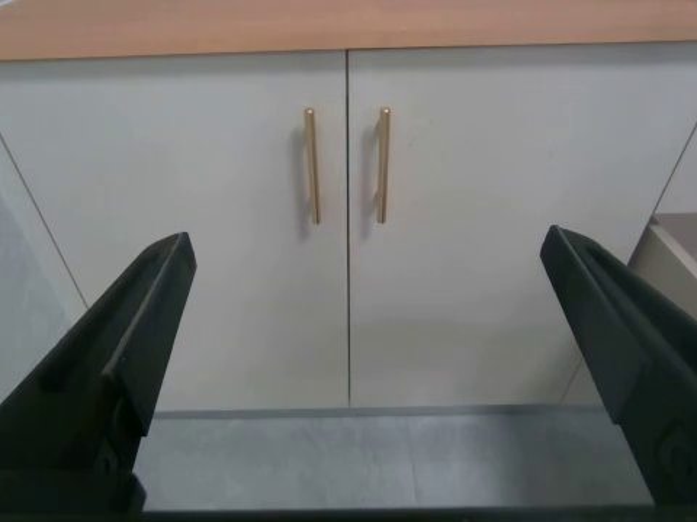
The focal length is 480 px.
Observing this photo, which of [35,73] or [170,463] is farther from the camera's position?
[170,463]

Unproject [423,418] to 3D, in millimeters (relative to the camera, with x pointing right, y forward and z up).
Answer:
(148, 931, -316)

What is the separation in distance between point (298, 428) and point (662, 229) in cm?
70.0

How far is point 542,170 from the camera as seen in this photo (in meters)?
0.540

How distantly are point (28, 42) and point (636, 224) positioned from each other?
0.704 m

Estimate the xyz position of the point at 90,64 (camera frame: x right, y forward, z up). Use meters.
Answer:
(-0.252, 0.447, 0.192)

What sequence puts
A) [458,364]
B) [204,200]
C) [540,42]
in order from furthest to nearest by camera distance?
[458,364] > [204,200] > [540,42]

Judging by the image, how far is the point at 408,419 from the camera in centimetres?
93.1

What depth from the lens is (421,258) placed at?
2.039 feet

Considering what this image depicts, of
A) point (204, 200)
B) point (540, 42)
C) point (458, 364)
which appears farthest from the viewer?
point (458, 364)

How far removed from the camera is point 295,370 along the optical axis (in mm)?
765

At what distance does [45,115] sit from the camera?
47.7 centimetres

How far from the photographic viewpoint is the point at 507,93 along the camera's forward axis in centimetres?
48.1

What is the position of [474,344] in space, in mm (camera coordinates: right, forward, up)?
(196, 739, -132)

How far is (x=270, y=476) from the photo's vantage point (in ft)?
2.809

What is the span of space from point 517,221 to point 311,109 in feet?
0.955

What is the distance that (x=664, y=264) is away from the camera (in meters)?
0.576

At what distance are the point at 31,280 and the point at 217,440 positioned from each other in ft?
1.564

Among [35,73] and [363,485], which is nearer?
[35,73]

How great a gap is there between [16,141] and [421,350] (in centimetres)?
60.5

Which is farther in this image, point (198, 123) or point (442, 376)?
point (442, 376)

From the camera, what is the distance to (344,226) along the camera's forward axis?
58.5cm

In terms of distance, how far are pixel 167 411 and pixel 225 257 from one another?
0.383 m
